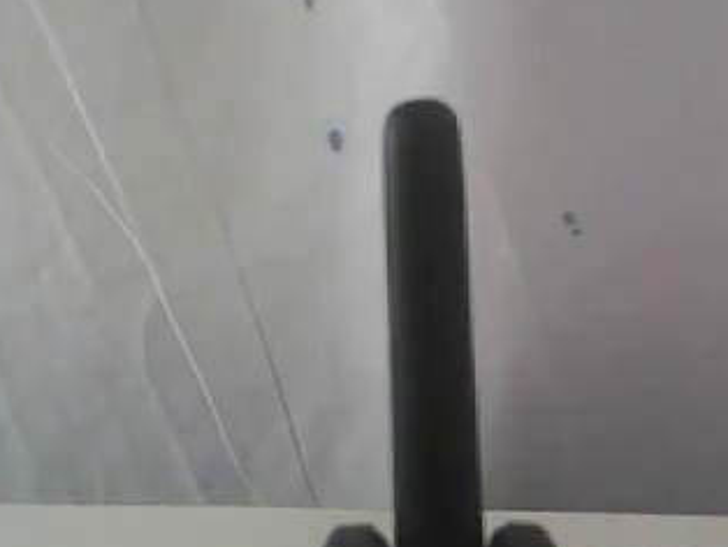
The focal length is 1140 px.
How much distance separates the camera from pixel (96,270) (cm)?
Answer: Pixel (96,270) sits about 65.1 centimetres away.
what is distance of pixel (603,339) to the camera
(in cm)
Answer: About 52.1 centimetres.
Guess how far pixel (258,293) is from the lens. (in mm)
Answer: I'd say 612 millimetres.
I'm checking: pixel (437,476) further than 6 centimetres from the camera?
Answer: yes
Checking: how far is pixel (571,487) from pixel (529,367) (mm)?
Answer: Somewhere around 73 millimetres.
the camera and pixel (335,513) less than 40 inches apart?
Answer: yes
